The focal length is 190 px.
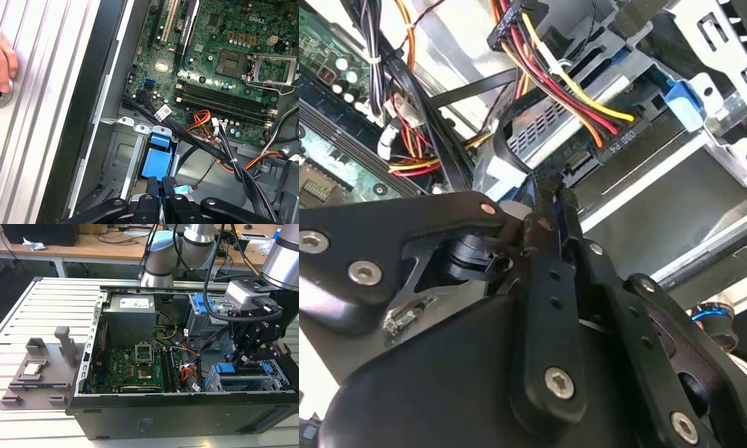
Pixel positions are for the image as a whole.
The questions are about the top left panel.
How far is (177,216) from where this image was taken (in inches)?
3.68

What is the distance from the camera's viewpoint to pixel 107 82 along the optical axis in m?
0.16

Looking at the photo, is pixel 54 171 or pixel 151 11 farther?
pixel 151 11

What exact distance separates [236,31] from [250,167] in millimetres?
221

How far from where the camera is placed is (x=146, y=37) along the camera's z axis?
0.32m

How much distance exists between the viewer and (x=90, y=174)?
0.25 m

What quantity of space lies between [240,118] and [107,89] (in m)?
0.22

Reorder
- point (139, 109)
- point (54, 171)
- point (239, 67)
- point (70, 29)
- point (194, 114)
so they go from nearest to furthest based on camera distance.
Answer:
point (54, 171), point (139, 109), point (194, 114), point (239, 67), point (70, 29)

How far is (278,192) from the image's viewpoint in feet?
0.74

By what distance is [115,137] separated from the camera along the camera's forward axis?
32.7cm

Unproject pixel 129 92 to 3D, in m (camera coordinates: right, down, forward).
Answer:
(-0.031, -0.036, 0.312)

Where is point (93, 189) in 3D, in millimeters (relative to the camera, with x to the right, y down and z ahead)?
(-86, 119, 289)

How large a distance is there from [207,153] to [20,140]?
0.34 meters

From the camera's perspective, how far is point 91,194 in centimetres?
27.4

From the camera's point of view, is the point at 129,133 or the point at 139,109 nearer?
the point at 139,109

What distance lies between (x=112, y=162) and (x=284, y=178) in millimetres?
250

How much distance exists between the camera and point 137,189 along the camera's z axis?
0.17 metres
